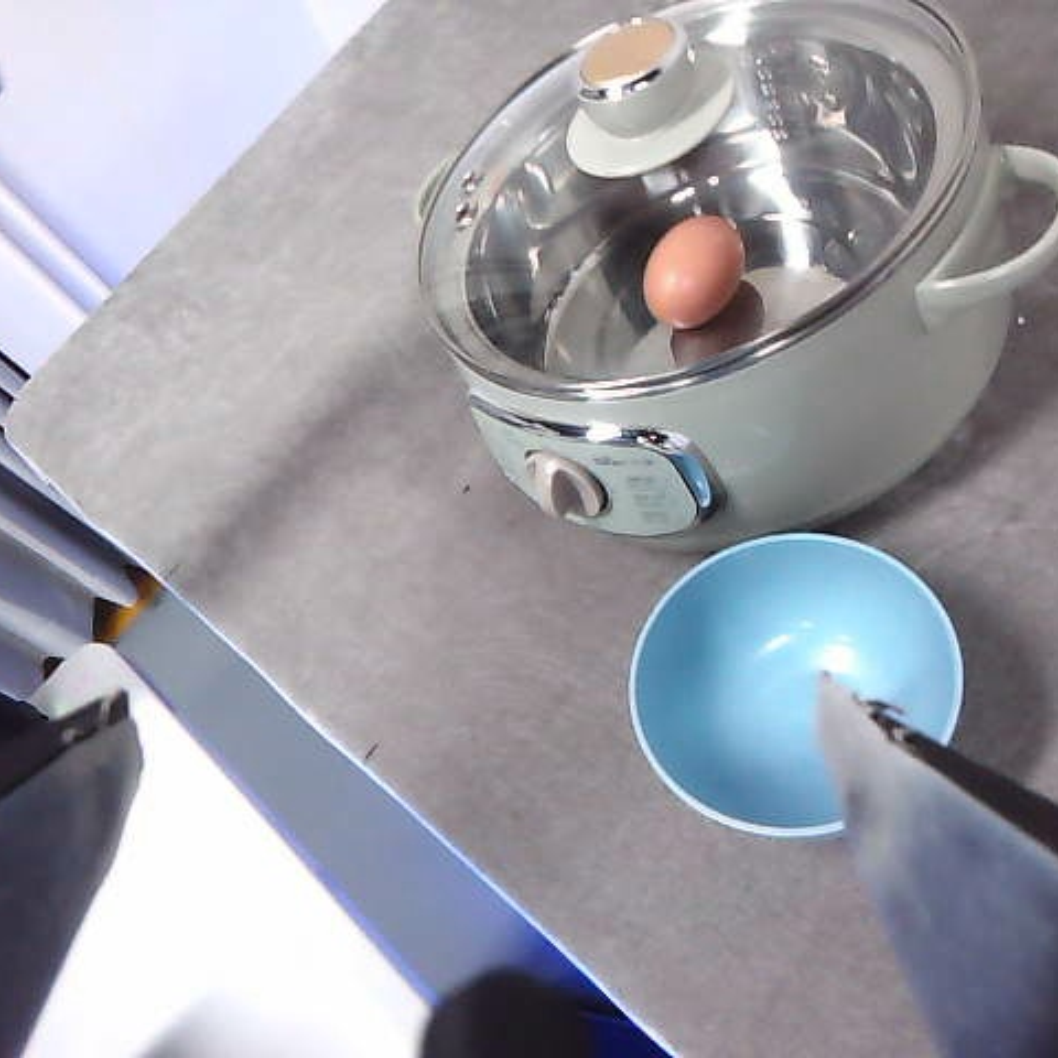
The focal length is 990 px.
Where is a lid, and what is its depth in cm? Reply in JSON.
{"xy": [812, 122], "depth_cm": 46.7}
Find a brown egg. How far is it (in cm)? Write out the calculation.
Position in the image: (695, 265)
Opposite edges: (651, 312), (736, 228)
Size in the image = sqrt((736 - 651)^2 + (312 - 228)^2) = 120 px
Physical size ≈ 5.4 cm
Distance from the camera = focal length * physical size / size in the image = 990 * 5.4 / 120 = 44.5 cm
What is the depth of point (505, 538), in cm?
53.7
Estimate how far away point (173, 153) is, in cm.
150.3
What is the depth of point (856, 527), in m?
0.448
